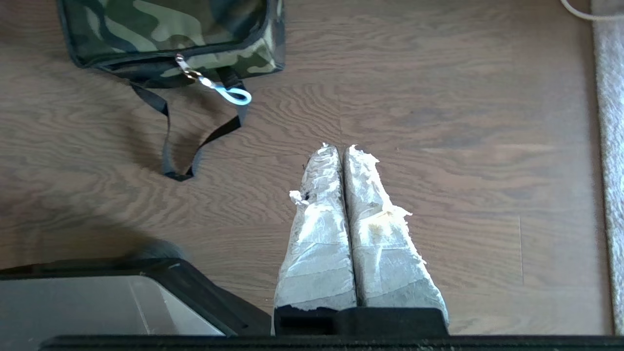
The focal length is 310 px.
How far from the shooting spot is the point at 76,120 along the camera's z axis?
0.64 meters

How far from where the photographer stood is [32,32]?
64.4 centimetres

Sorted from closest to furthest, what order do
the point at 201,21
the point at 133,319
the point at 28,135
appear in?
the point at 133,319
the point at 201,21
the point at 28,135

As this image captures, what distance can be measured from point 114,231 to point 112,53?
35.2 centimetres

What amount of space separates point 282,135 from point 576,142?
536 millimetres

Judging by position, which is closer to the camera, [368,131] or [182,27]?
[182,27]

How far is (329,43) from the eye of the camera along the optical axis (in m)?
0.60

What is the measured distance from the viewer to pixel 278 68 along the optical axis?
57.5cm

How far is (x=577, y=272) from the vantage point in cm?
56.5

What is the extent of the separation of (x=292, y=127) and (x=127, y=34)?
29.5 cm

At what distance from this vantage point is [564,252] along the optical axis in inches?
22.26

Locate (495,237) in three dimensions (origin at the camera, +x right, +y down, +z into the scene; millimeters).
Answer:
(330, 109, 570)

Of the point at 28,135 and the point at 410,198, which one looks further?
the point at 28,135

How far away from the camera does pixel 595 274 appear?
22.19 inches

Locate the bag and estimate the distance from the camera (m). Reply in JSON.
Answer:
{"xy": [166, 29], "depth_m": 0.446}

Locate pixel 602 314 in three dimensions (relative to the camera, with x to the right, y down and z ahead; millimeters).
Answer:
(516, 244, 560)

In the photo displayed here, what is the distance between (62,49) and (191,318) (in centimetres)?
62.8

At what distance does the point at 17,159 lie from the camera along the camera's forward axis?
25.35 inches
